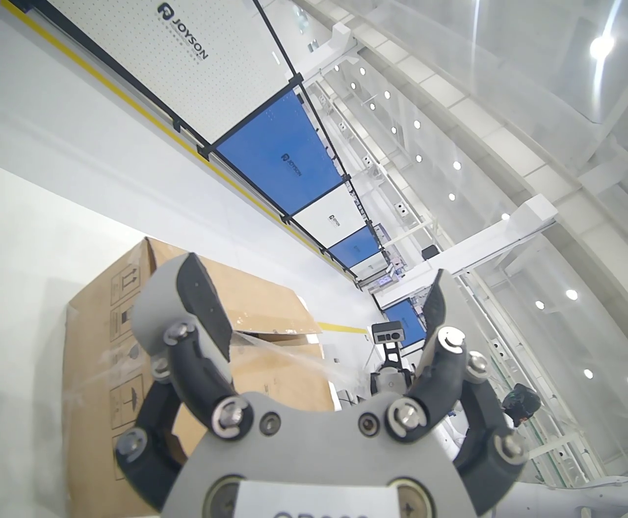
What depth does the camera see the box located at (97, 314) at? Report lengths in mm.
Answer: 234
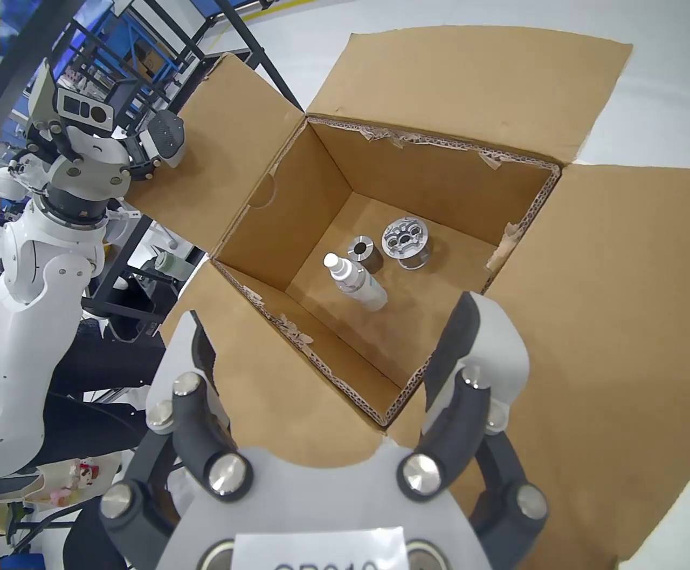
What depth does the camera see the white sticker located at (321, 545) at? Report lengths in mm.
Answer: 46
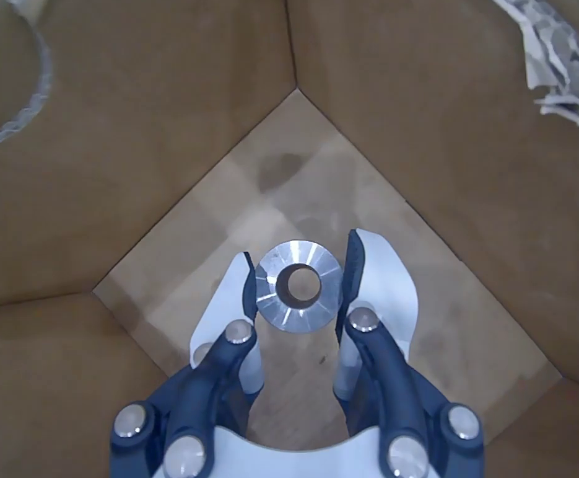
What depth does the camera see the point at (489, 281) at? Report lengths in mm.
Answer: 186
